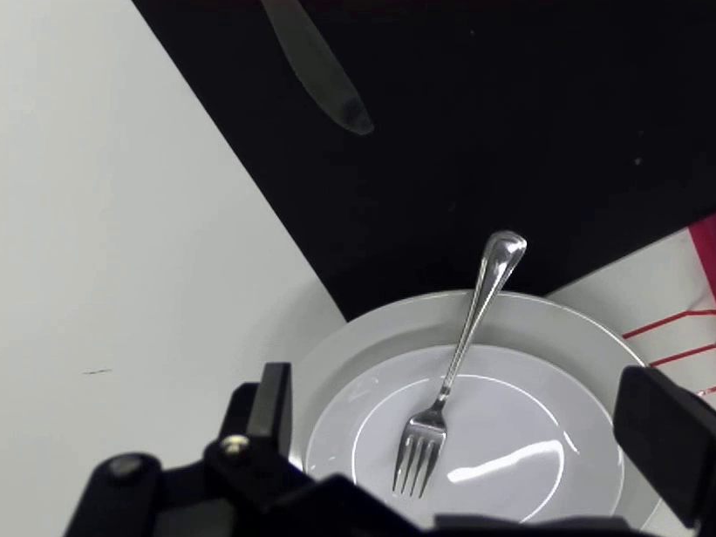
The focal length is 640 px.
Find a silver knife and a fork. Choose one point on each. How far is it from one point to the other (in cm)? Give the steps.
Silver knife: pixel (310, 57), depth: about 30.6 cm
Fork: pixel (504, 249), depth: about 29.9 cm
Offset across the image: about 13.0 cm
Depth offset = 30.6 - 29.9 = 0.7 cm
Straight-line distance = sqrt(offset across the image^2 + depth offset^2) = sqrt(13.0^2 + 0.7^2) = 13.0 cm
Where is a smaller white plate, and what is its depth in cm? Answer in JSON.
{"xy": [528, 467], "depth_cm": 38.5}
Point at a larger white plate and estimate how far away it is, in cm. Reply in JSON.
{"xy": [384, 343], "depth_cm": 34.8}
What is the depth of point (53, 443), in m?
0.43
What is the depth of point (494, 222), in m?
0.33
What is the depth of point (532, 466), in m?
0.38
